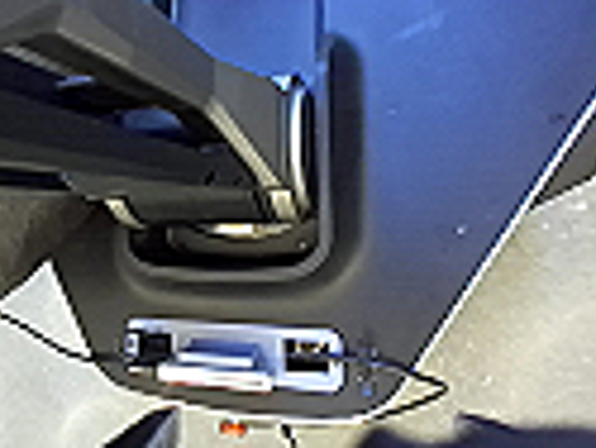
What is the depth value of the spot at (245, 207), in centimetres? 33.4
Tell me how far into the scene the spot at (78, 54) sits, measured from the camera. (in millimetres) 150
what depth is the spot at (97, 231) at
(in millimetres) 450
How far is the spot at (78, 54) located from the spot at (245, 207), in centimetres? 19.4
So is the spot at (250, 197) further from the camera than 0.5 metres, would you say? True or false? false
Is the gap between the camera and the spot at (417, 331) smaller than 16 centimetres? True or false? false
